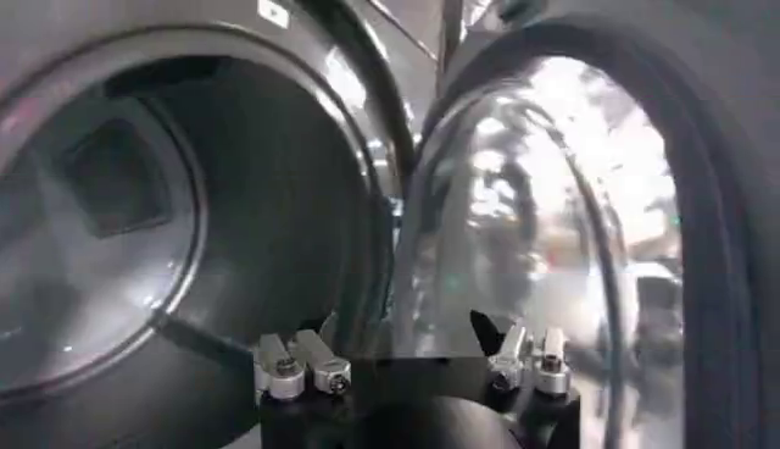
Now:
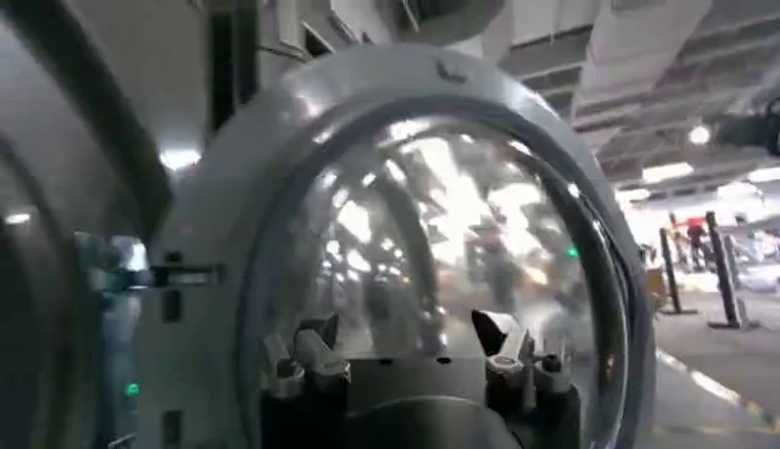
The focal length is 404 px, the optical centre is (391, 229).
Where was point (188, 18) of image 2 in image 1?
[434, 69]
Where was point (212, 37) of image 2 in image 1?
[442, 74]
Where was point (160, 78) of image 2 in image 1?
[420, 112]
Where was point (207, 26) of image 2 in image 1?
[441, 68]
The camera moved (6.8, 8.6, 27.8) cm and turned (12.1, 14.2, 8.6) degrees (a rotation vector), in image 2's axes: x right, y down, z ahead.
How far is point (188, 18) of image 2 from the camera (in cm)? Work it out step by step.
Same point in image 1: (434, 69)
Lens distortion: small
Corrected for the turn = (434, 69) rotated by (-12.1, -14.2, -8.6) degrees = (317, 163)
Shift in y = 163 - 18 = 145 px
Pixels from centre = 163 - 229 = -66 px
Depth = (focal length * move down - pixels from centre * move ahead) / shift = (404 * 8.6 - (-66) * 27.8) / 145 = (3474.4 - (-1834.8)) / 145 = 5309.2 / 145 = 36.6 cm
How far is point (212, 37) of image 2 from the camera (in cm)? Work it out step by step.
Same point in image 1: (442, 74)
Lens distortion: small
Corrected for the turn = (442, 74) rotated by (-12.1, -14.2, -8.6) degrees = (325, 167)
Shift in y = 167 - 37 = 130 px
Pixels from centre = 167 - 229 = -62 px
Depth = (focal length * move down - pixels from centre * move ahead) / shift = (404 * 8.6 - (-62) * 27.8) / 130 = (3474.4 - (-1723.6)) / 130 = 5198 / 130 = 40.0 cm
